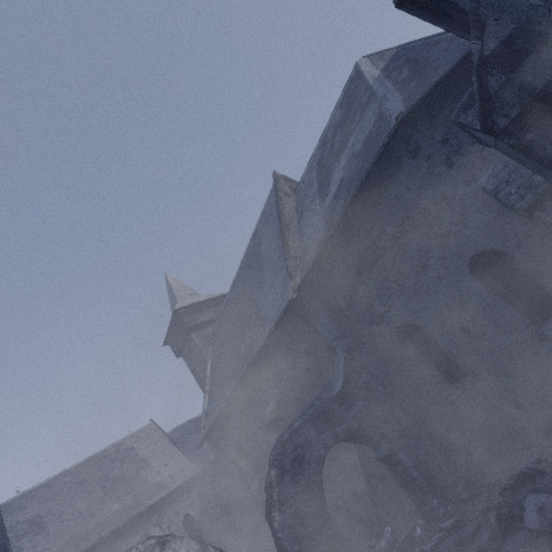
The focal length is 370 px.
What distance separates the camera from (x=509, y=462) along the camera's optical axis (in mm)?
9689

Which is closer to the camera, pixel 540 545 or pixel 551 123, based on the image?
pixel 551 123

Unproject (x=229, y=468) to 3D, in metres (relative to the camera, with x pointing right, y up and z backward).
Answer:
(-2.58, -10.22, -20.19)

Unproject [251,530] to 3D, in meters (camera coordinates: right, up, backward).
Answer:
(-1.33, -12.81, -19.35)

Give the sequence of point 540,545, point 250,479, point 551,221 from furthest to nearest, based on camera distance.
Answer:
point 250,479, point 551,221, point 540,545

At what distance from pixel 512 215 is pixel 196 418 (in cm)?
3213

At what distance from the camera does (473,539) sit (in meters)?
7.10

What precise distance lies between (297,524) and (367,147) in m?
9.84

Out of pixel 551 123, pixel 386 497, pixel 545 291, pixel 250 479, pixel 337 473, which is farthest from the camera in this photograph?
pixel 250 479

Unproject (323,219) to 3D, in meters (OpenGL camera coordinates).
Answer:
(1.52, 1.87, -12.33)

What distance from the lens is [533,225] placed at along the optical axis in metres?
7.98

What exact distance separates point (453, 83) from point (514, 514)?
8.79 m

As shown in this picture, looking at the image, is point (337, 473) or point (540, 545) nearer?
point (540, 545)

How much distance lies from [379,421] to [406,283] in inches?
149

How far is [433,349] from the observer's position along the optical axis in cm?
1052

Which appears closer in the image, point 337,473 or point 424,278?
point 424,278

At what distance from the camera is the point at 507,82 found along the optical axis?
17.3ft

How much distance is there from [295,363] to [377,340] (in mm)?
3608

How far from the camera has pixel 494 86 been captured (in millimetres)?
5357

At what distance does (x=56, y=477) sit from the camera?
1077 inches

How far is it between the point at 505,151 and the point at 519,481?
18.6 ft

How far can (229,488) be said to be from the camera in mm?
20164

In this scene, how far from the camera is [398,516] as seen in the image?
40.1ft
